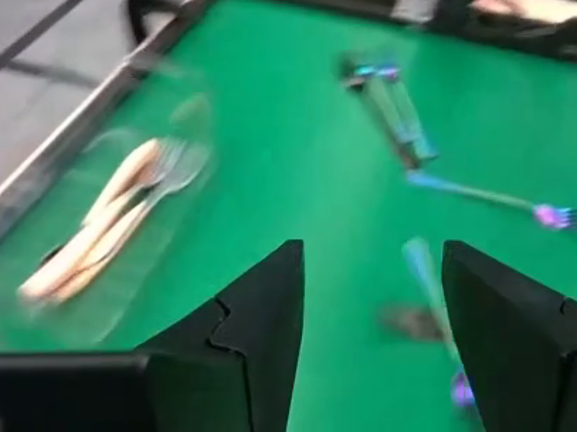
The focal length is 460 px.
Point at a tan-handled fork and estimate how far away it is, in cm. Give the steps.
Pixel: (180, 177)
Opposite edges: (58, 302), (206, 147)
Span in the image = sqrt((206 - 58)^2 + (302 - 147)^2) = 214 px
True span: about 20.6 cm
Depth = focal length * true span / span in the image = 460 * 20.6 / 214 = 44.3 cm
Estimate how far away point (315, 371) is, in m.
0.363
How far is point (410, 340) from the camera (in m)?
0.383
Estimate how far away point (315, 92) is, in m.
0.577
